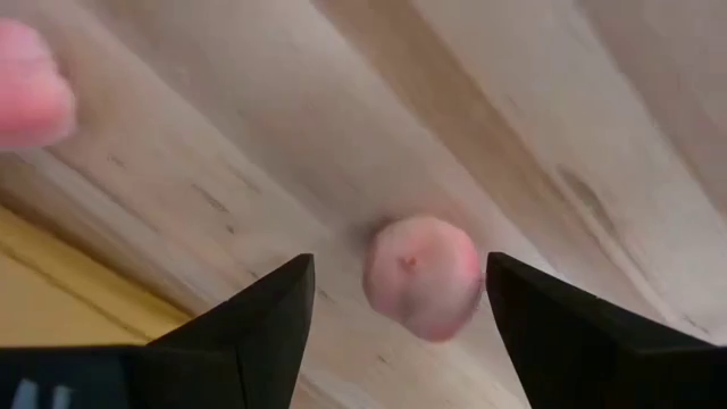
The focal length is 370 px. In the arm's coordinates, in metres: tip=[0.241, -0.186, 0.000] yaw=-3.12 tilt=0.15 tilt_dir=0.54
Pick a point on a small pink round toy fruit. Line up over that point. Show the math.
Small pink round toy fruit: at (423, 276)
Going straight down, the gripper lands at: (407, 268)
Gap right in the picture ~ 0.004 m
Gap up in the picture ~ 0.009 m, ignoring height (the point only appears below the landing spot because of the viewpoint)
Picture right, in the arm's axes = (cos(yaw), sin(yaw)) = (cos(-3.12), sin(-3.12)) = (-1.000, -0.022)
Picture up, in the arm's axes = (-sin(yaw), cos(yaw)) = (0.022, -1.000)
Move = gap right * picture right + gap up * picture up = 0.004 * (-1.000, -0.022) + 0.009 * (0.022, -1.000) = (-0.004, -0.009) m
Target = tip + move = (0.241, -0.186) + (-0.004, -0.009) = (0.237, -0.195) m
Length of the move = sqrt((-0.004)**2 + (-0.009)**2) = 0.010 m
Already lined up (within 0.02 m)? 0.010 < 0.02, so yes
